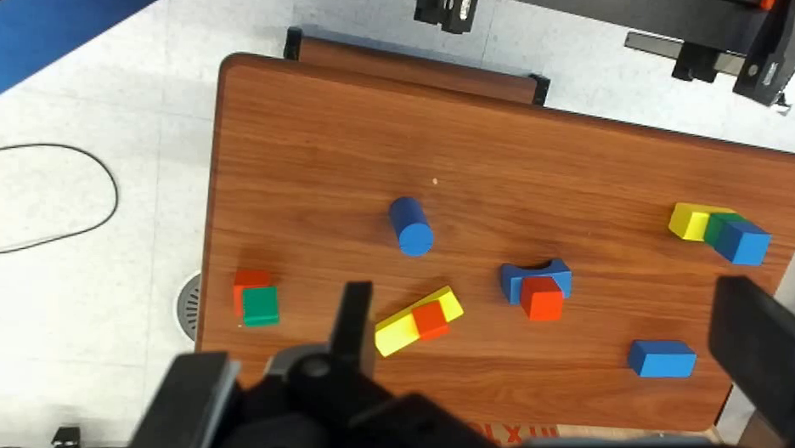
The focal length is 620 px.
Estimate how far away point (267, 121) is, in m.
0.51
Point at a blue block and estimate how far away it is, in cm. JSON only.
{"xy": [661, 358], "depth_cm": 64.9}
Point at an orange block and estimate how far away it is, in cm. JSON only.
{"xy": [539, 297], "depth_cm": 55.3}
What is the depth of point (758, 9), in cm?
53.5
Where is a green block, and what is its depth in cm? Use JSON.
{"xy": [260, 297], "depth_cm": 54.1}
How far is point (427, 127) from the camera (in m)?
0.54
